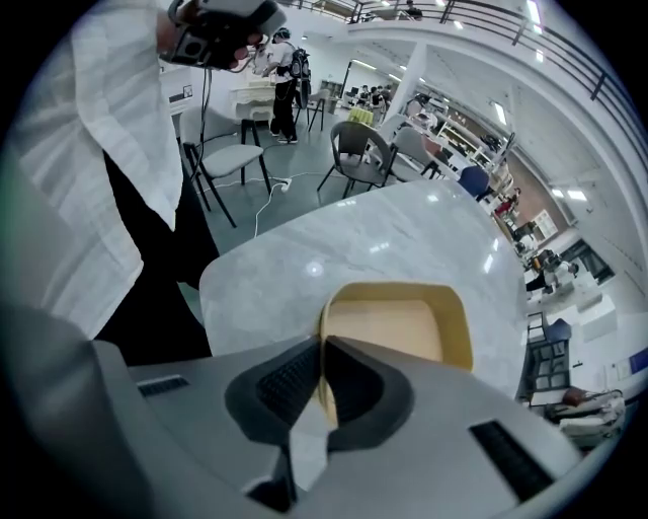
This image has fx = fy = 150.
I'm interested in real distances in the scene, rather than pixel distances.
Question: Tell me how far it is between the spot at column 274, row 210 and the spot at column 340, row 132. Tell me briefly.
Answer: Best guess: 82.1 cm.

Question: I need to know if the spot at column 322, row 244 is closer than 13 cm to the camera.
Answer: no

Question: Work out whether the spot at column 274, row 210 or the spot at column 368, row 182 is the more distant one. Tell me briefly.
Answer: The spot at column 274, row 210, it's more distant.

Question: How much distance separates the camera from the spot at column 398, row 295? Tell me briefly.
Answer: 16.1 cm.

